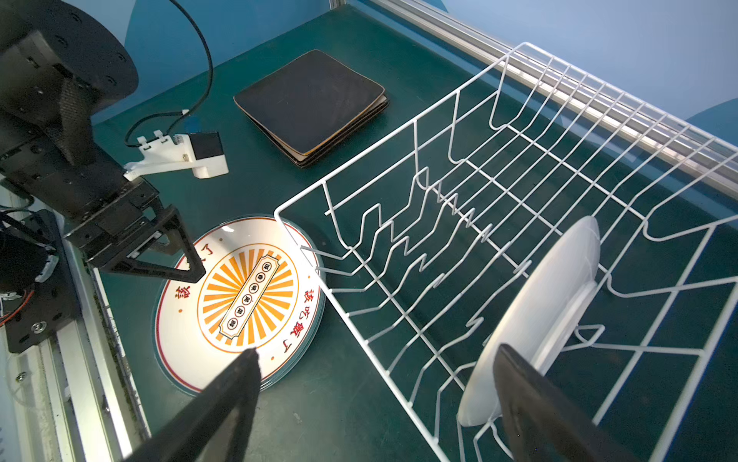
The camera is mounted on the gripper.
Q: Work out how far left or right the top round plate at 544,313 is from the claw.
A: 11.7cm to the right
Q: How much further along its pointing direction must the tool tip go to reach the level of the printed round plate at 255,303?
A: 18.2cm
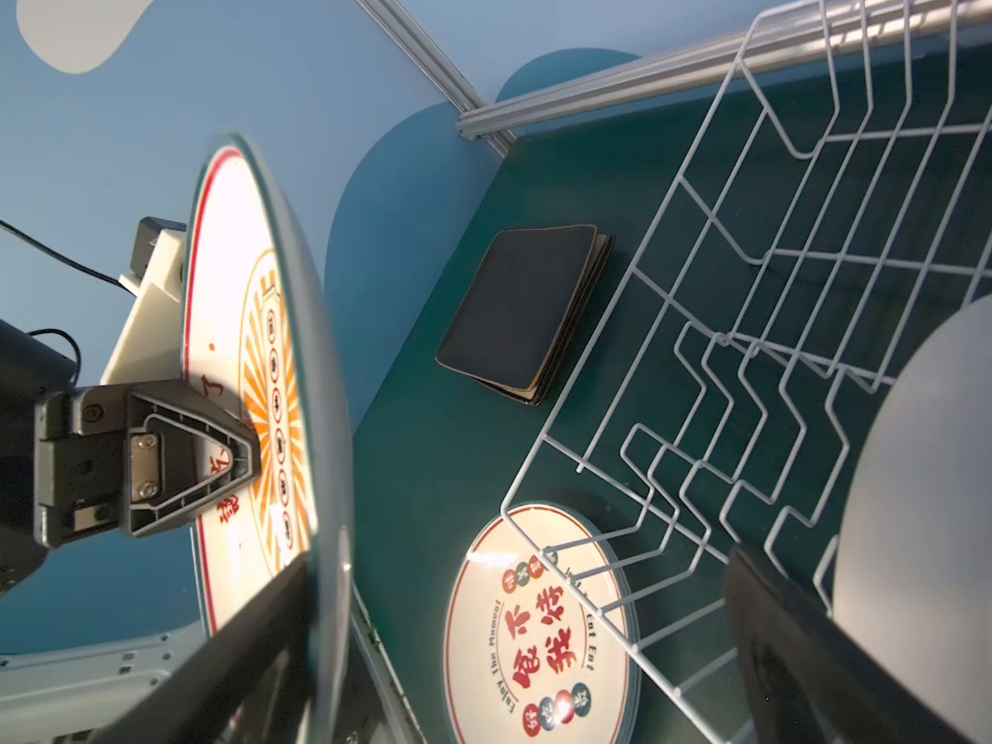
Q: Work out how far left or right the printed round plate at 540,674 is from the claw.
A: 2.3cm to the right
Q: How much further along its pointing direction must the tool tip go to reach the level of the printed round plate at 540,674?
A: 14.0cm
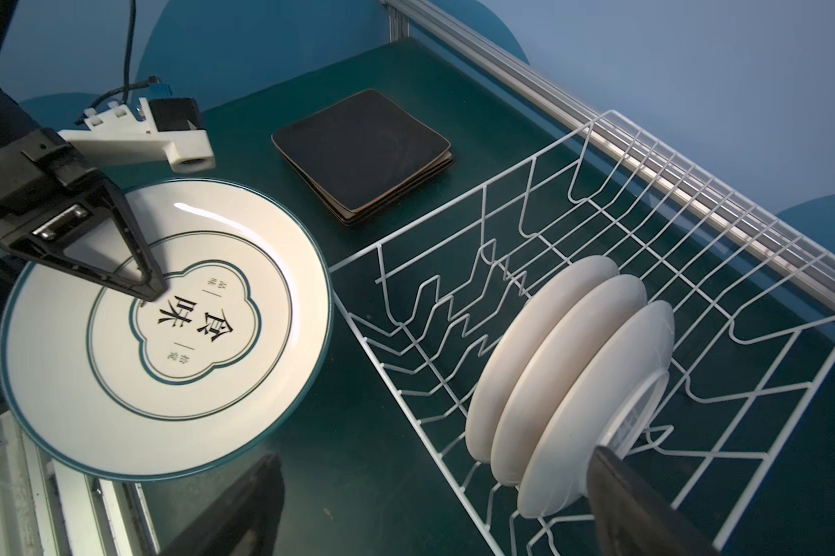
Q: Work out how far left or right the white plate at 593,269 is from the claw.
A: 12.7cm to the right
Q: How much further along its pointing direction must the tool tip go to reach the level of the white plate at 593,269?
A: 16.5cm
